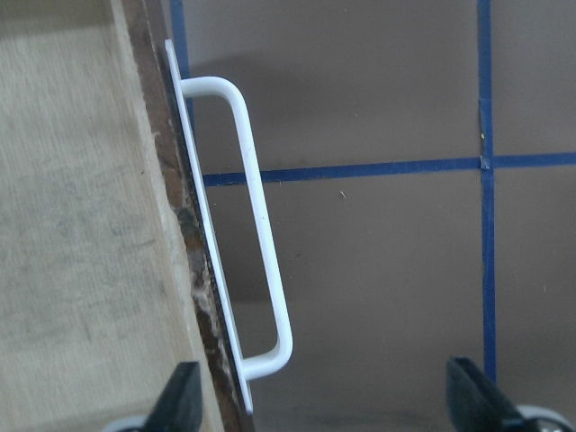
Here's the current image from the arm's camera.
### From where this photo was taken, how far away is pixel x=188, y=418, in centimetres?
approx. 12.8 cm

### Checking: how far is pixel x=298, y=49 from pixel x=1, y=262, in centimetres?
approx. 25.1 cm

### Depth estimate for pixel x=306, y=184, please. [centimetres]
approx. 34.2 cm

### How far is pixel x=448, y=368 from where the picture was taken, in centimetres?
approx. 14.6 cm

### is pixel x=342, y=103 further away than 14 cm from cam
yes

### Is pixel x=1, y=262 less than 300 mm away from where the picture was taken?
yes

